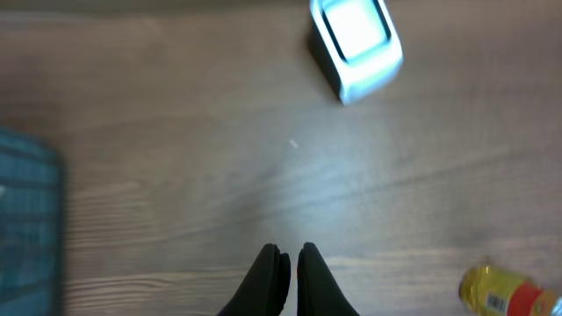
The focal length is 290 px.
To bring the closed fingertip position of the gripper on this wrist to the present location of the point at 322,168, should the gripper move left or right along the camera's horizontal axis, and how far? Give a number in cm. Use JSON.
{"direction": "right", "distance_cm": 5.7}

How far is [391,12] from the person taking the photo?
0.43m

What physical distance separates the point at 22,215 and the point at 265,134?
28.5cm

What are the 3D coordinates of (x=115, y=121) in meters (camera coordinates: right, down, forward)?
(-0.237, -0.053, 0.403)

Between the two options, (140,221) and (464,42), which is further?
(464,42)

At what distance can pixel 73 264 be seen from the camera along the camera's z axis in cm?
36.9

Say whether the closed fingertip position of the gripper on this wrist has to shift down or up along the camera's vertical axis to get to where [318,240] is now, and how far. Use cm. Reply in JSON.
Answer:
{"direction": "down", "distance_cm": 7.5}

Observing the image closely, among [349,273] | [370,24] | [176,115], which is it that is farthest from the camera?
[176,115]

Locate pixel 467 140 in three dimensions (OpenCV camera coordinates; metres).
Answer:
(0.260, -0.026, 0.396)

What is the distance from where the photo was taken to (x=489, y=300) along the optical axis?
0.31 meters

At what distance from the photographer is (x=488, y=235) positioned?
37.4cm

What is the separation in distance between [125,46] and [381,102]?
38.7 centimetres

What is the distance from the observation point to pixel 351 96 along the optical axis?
15.18 inches

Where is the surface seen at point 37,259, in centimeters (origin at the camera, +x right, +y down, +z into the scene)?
(-26.8, 11.1, 31.0)

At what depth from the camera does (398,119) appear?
0.40 metres

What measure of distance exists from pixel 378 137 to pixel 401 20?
0.614 ft

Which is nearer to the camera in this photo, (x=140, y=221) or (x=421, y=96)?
(x=140, y=221)

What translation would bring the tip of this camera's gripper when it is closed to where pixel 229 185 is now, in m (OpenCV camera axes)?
(-0.070, 0.003, 0.292)

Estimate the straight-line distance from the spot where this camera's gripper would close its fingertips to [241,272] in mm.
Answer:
300

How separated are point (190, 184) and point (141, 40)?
0.762 ft

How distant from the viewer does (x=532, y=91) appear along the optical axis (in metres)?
0.41

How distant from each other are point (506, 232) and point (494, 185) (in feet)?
0.20

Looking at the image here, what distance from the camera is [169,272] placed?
1.207 feet

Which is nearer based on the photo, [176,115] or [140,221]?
[140,221]

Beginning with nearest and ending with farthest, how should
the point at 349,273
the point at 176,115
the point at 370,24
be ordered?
1. the point at 370,24
2. the point at 349,273
3. the point at 176,115

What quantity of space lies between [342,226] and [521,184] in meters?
0.25

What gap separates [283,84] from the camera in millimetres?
411
